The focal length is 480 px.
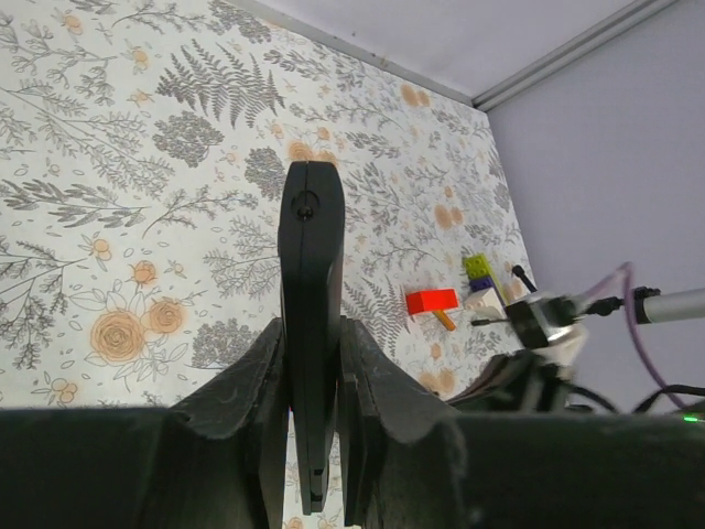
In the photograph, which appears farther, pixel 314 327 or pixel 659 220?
pixel 659 220

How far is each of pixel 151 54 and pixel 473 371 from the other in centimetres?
53.8

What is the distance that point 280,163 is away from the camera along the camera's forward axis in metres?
0.514

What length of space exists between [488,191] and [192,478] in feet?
2.786

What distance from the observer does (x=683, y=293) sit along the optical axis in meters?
0.555

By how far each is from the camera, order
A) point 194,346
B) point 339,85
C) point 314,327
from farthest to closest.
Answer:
point 339,85 → point 194,346 → point 314,327

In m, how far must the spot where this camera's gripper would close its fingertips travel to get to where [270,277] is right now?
0.319

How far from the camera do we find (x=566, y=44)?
829 mm

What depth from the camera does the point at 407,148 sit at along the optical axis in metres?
0.700

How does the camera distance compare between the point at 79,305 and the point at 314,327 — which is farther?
the point at 79,305

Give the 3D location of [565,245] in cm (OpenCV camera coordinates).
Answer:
(37.5, -3.4, 85.6)

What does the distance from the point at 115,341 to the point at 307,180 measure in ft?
0.993

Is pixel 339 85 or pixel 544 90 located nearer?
pixel 339 85

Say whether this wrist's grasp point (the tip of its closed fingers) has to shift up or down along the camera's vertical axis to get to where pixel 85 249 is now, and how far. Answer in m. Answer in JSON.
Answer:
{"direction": "up", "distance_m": 0.032}

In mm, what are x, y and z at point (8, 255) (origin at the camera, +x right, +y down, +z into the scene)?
(-236, -6, 309)

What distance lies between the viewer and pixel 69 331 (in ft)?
1.058

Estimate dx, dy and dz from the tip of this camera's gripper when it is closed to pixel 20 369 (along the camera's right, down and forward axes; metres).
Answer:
(-0.208, 0.049, 0.147)

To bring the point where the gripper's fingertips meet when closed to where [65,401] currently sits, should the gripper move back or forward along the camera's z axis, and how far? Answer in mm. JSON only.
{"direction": "forward", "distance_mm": 160}

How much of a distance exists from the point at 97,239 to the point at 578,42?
821 mm

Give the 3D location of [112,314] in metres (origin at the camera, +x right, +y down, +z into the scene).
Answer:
(-0.181, 0.038, 0.346)

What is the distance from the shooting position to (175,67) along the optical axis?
452 mm

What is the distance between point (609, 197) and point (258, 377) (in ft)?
2.795

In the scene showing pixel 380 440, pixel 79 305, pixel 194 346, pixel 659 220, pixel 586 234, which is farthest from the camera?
pixel 586 234

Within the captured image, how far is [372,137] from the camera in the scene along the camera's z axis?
0.650 m

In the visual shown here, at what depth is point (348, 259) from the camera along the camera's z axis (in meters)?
0.542

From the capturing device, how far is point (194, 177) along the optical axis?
43.2 centimetres

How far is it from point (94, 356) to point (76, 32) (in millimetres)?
277
